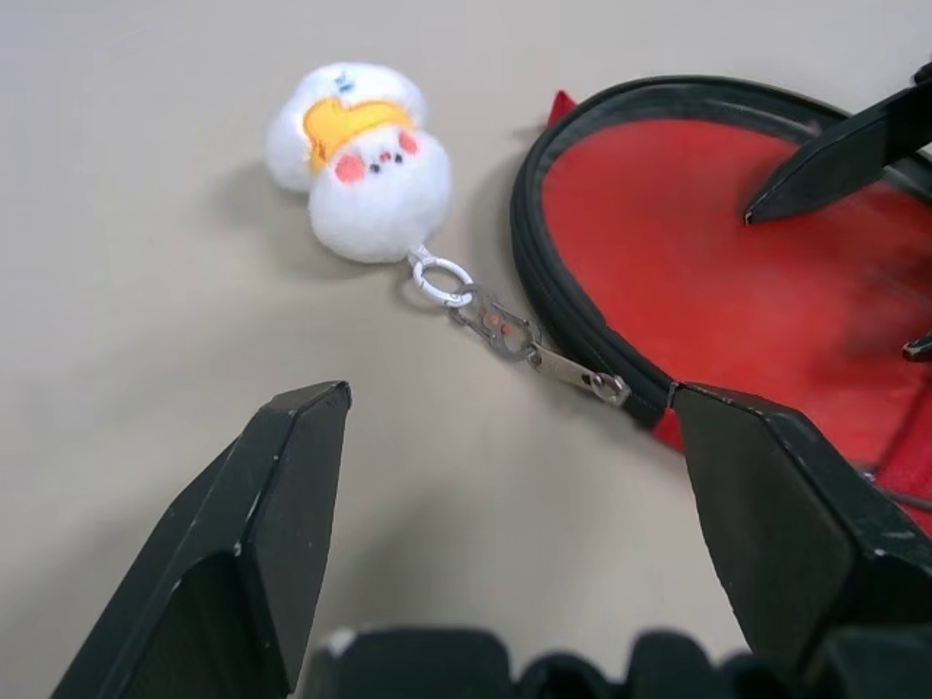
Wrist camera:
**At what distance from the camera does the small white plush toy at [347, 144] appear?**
16.6 cm

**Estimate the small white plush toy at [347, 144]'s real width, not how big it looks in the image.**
6.3 cm

